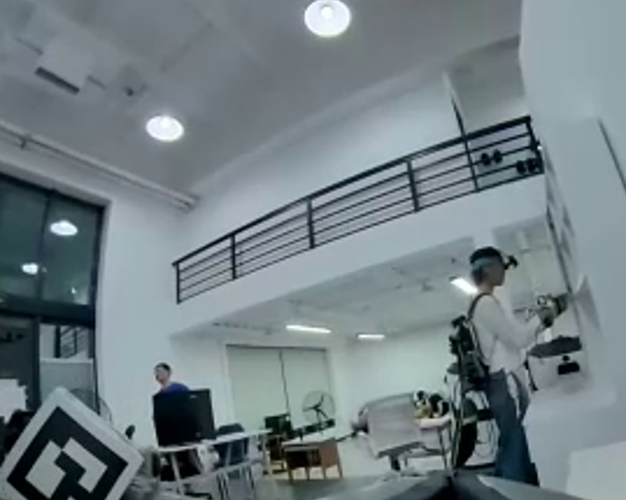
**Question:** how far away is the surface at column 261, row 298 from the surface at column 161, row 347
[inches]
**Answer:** Looks like 80.0 in.

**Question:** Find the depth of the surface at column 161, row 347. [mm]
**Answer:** It's roughly 5617 mm from the lens.

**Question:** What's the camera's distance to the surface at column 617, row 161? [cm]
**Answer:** Somewhere near 97.9 cm.

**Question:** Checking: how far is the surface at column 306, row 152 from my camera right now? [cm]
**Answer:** Its depth is about 529.0 cm.

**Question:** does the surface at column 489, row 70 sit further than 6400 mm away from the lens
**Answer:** no

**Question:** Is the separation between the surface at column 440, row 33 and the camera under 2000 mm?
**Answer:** no

